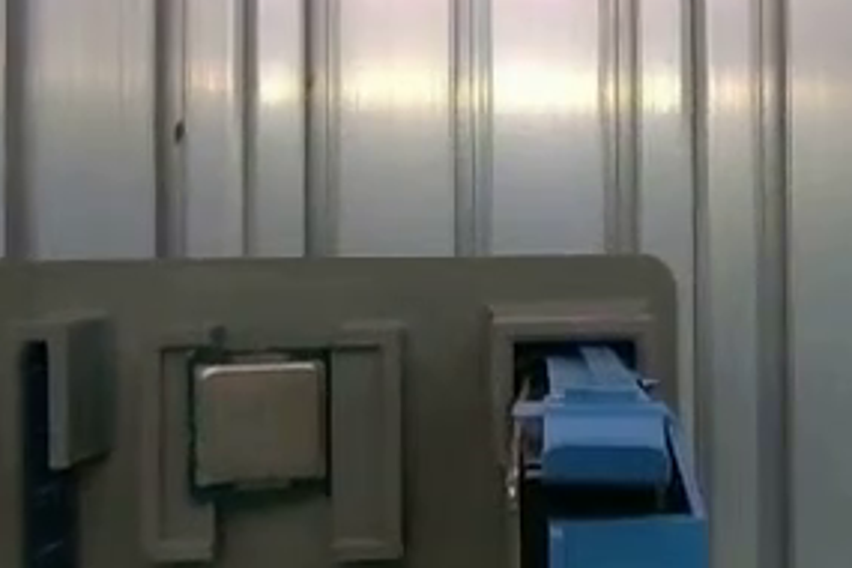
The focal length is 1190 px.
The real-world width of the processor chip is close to 3.2 cm.
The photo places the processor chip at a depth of 29.6 cm.
